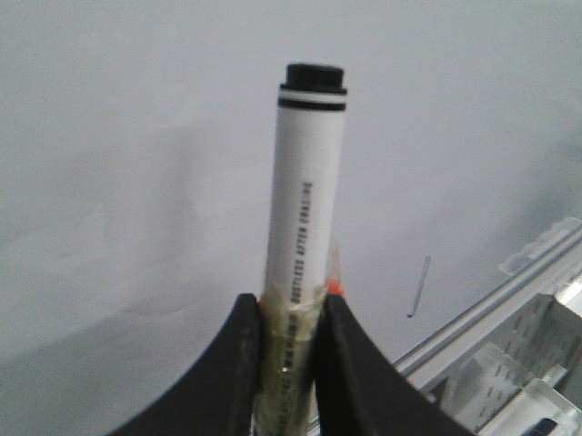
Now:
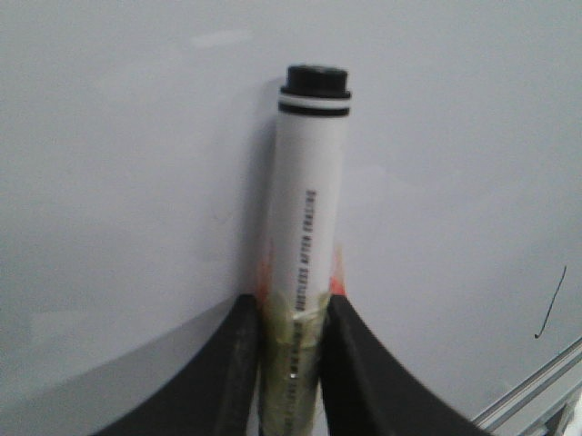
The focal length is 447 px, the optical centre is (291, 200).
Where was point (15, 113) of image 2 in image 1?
out of view
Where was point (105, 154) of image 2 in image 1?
out of view
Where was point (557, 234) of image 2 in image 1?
[416, 231]
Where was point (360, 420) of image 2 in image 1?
on the gripper
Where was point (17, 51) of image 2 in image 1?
out of view
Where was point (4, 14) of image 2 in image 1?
out of view
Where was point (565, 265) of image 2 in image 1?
[427, 257]
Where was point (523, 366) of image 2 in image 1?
[399, 343]
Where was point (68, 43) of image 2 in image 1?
out of view
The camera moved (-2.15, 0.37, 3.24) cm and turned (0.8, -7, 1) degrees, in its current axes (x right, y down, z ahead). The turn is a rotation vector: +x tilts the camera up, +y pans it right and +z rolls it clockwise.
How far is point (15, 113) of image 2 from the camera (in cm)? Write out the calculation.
Same point in image 1: out of view, so can't triangulate
Depth: about 7.3 cm
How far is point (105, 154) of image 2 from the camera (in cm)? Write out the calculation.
Same point in image 1: out of view, so can't triangulate
Depth: about 8.3 cm
